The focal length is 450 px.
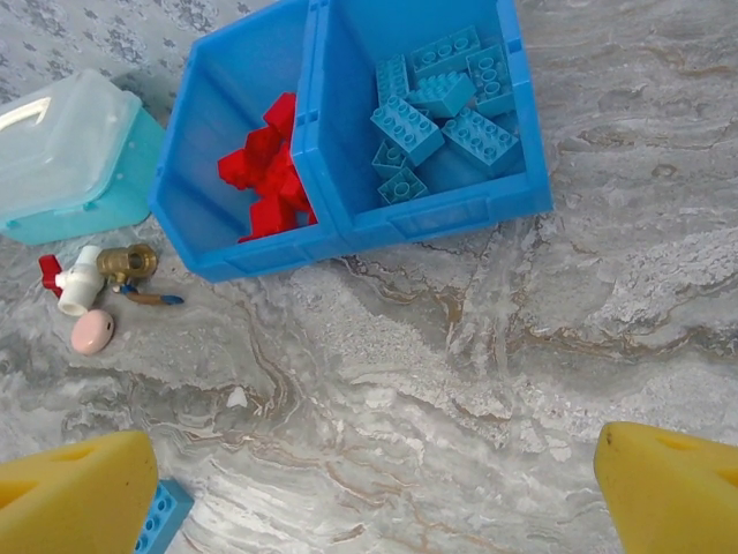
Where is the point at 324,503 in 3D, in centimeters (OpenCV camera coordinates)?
(-3.3, 16.0, 31.7)

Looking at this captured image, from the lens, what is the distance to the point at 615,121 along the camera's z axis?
0.349m

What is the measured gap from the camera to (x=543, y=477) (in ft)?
0.884

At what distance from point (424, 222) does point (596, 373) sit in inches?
5.98

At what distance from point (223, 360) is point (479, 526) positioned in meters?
0.256

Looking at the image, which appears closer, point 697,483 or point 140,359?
point 697,483

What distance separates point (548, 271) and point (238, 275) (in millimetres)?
263

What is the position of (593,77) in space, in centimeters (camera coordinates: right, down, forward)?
(18.7, -16.7, 37.4)

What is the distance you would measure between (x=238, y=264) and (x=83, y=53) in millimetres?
424

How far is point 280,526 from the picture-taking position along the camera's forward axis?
323 millimetres

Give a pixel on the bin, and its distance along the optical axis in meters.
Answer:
(449, 215), 0.323 meters

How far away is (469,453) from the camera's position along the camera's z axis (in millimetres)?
292

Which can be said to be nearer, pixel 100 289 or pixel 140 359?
pixel 140 359

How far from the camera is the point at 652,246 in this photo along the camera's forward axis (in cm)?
29.9

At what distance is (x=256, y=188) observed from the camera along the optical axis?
465 millimetres

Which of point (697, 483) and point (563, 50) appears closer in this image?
point (697, 483)

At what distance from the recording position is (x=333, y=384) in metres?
0.354

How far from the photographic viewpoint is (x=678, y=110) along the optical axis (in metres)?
0.331
